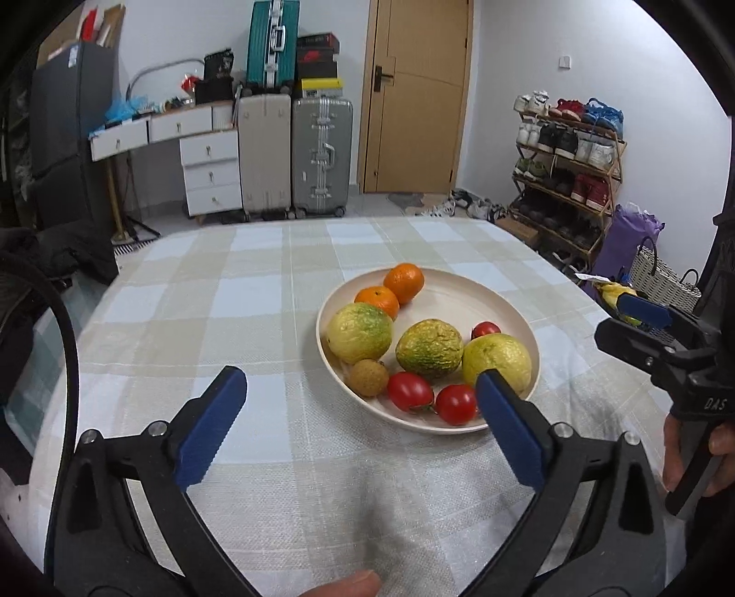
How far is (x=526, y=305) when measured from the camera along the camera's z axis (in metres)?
0.371

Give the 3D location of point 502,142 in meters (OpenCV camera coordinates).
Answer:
(1.298, -1.329, 2.087)

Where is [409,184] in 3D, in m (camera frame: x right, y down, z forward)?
(0.503, -1.063, 2.735)

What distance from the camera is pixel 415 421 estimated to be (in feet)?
0.676

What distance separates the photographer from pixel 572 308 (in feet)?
1.209

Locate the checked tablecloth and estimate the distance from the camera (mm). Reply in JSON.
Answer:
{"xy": [257, 294], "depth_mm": 352}

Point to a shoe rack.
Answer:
[569,165]

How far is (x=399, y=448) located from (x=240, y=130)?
6.652 ft

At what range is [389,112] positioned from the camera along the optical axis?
7.368ft

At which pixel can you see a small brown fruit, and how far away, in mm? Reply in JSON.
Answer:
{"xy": [367, 377], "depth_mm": 219}

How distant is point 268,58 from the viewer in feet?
4.514

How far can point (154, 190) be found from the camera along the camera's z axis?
1.950 metres

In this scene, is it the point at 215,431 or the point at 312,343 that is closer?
the point at 215,431

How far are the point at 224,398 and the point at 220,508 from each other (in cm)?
13.7

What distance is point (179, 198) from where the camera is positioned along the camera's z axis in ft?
6.887

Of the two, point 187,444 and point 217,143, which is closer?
point 187,444

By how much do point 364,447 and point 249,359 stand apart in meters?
0.142

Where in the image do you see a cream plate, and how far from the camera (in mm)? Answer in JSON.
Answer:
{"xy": [460, 294], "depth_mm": 356}

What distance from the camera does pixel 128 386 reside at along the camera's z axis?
0.663 feet

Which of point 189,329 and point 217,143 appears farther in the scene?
point 217,143

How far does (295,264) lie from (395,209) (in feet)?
6.419
